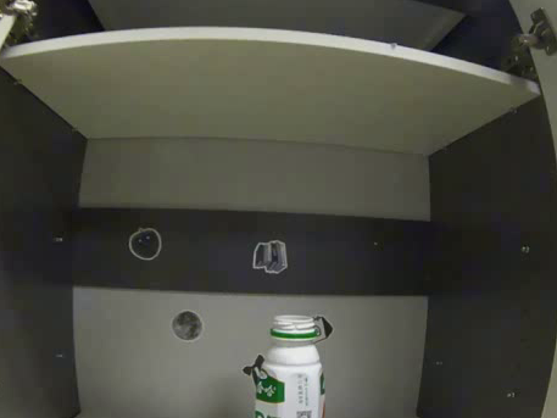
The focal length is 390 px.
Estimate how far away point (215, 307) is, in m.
0.488
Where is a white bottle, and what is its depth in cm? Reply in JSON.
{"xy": [289, 372], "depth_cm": 31.1}
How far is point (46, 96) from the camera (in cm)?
32.0
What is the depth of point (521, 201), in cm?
32.4
